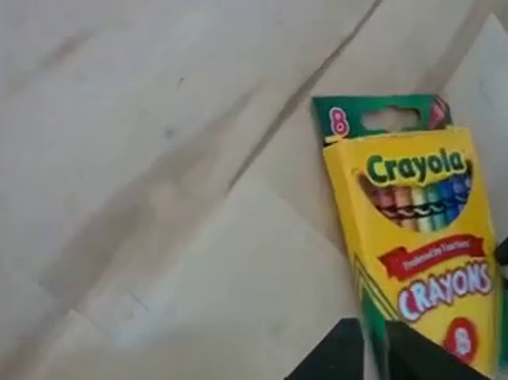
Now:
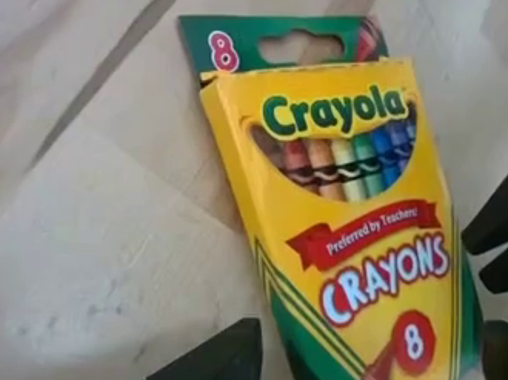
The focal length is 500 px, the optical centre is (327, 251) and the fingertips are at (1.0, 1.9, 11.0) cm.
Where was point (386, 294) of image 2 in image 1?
[443, 303]
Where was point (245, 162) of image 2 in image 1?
[354, 201]
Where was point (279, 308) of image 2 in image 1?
[369, 306]
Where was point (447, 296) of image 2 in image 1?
[489, 309]
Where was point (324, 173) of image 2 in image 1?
[405, 210]
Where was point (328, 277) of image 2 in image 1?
[404, 286]
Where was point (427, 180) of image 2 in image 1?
[478, 221]
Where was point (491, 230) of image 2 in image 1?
out of view
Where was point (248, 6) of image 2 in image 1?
[357, 89]
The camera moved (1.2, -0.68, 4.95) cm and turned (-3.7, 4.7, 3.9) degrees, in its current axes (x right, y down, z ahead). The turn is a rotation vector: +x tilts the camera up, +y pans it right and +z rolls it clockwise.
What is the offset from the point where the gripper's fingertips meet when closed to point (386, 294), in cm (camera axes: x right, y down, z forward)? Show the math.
Match in image 1: (443, 303)
Lens distortion: small
Corrected for the turn = (443, 303) rotated by (3.7, -4.7, -3.9) degrees = (402, 264)
Disparity in y = 264 - 294 = -30 px
Pixels from centre = 264 - 251 = 13 px
Depth = (focal length · move down - pixels from centre · move ahead) / disparity = (500 · (-0.68) - 13 · 4.95) / (-30) = (-340 - 64.35) / (-30) = -404.35 / (-30) = 13.5 cm
Right of the camera = (x - centre x) · depth / focal length = (386 - 327) · 13.5 / 500 = 1.6 cm
Down from the camera = (y - centre y) · depth / focal length = (294 - 251) · 13.5 / 500 = 1.2 cm
Offset = (right, down, depth) - fingertips = (1.6, 1.2, 13.5) - (1.0, 1.9, 11.0) = (0.6, -0.7, 2.5) cm
Between the fingers? no
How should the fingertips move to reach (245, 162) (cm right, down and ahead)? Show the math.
Match in image 1: (354, 201)
Lens distortion: small
Corrected for the turn = (354, 201) rotated by (3.7, -4.7, -3.9) degrees = (308, 168)
Disparity in x = 308 - 245 = 63 px
Pixels from centre = 308 - 327 = -19 px
Depth = (focal length · move right - pixels from centre · move ahead) / disparity = (500 · 1.2 - (-19) · 4.95) / 63 = (600 - (-94.05)) / 63 = 694.05 / 63 = 11.0 cm
Right of the camera = (x - centre x) · depth / focal length = (245 - 327) · 11.0 / 500 = -1.8 cm
Down from the camera = (y - centre y) · depth / focal length = (162 - 251) · 11.0 / 500 = -2.0 cm
Offset = (right, down, depth) - fingertips = (-1.8, -2.0, 11.0) - (1.0, 1.9, 11.0) = (-2.8, -3.9, 0.0) cm
Between the fingers? no
